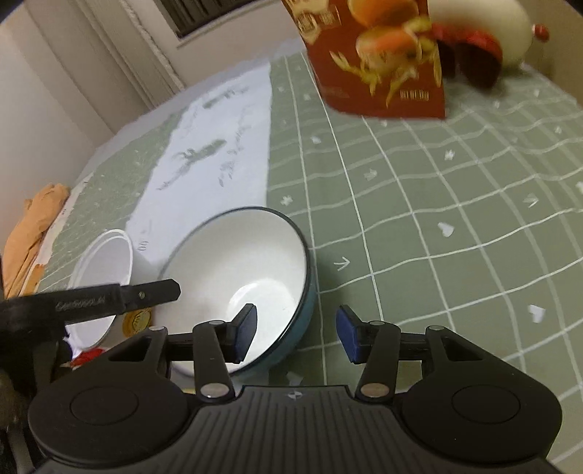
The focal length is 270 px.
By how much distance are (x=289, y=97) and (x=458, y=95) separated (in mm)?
321

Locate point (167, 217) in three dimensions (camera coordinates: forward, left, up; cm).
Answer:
(39.8, 20.4, 4.6)

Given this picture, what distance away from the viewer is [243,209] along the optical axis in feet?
0.72

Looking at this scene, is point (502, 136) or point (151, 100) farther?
point (151, 100)

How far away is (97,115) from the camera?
134.3 cm

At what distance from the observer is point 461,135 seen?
0.27 meters

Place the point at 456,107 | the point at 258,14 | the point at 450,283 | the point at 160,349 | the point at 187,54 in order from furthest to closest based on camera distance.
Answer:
the point at 187,54, the point at 258,14, the point at 456,107, the point at 450,283, the point at 160,349

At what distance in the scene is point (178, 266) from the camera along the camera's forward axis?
22.2 centimetres

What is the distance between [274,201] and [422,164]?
174mm

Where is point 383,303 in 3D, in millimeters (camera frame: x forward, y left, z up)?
(200, -68, -44)

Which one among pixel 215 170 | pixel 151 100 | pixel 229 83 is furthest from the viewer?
pixel 151 100

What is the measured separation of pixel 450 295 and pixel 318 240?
0.432 feet

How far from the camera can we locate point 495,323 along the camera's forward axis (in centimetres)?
15.2

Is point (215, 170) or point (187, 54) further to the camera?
point (187, 54)

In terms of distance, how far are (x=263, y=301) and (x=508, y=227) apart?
22.8cm

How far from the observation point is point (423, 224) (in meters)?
0.22

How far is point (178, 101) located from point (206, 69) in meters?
1.06

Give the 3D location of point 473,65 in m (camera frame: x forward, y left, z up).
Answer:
(0.282, -0.276, 0.279)

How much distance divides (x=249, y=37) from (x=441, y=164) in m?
1.89

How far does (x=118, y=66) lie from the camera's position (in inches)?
56.16

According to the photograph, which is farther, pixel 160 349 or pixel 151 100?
pixel 151 100

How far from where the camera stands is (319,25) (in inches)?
11.38

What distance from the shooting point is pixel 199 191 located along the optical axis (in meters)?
0.40
